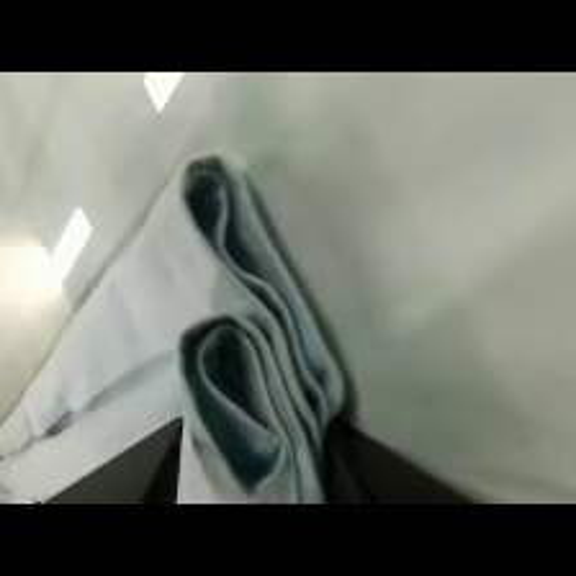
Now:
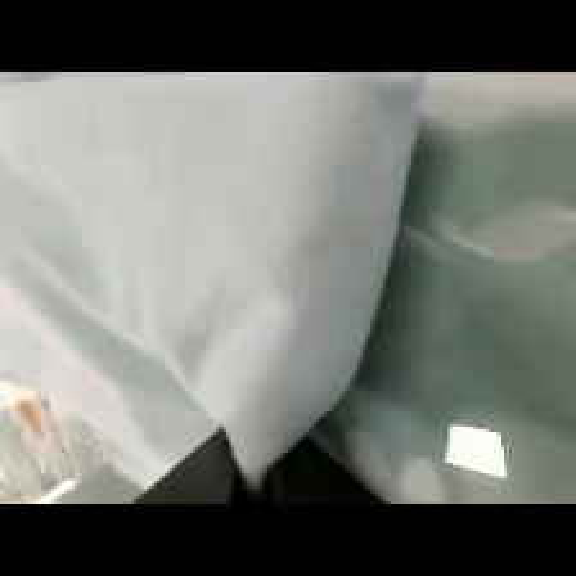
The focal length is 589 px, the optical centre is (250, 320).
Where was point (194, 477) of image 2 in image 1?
on the gripper
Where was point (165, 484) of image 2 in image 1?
on the gripper
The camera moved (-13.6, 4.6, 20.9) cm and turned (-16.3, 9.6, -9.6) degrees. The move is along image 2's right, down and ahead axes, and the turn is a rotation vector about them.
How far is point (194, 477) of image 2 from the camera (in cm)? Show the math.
In image 1: it moves with the camera, so can't triangulate
Estimated depth ≈ 14.3 cm
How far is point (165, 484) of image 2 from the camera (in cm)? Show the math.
In image 1: it moves with the camera, so can't triangulate
Estimated depth ≈ 14.0 cm
